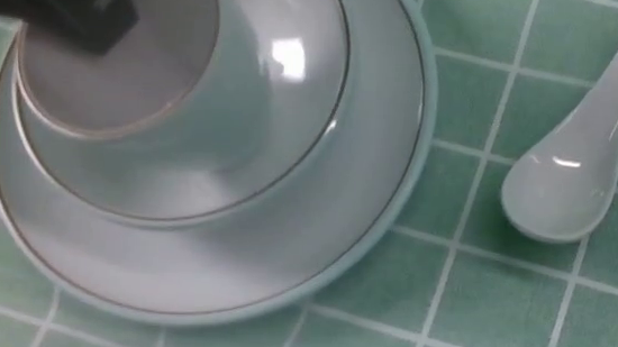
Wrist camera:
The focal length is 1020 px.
point [218, 259] depth:
40cm.
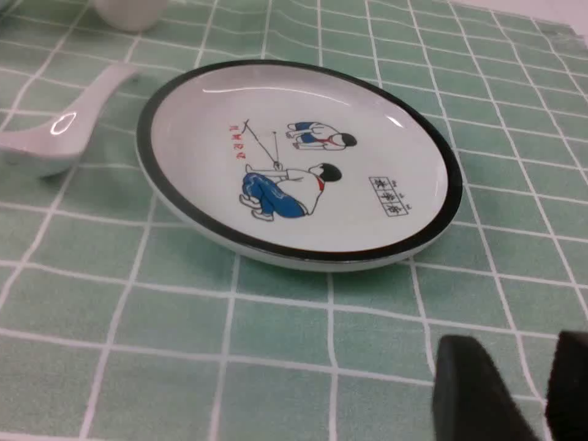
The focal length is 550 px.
point [206, 127] depth:
36cm.
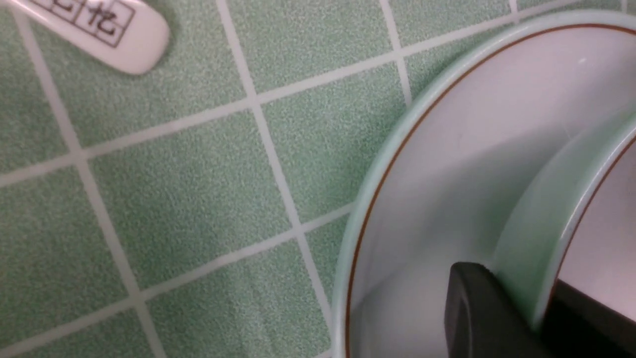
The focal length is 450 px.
point [13, 262] depth:
11cm.
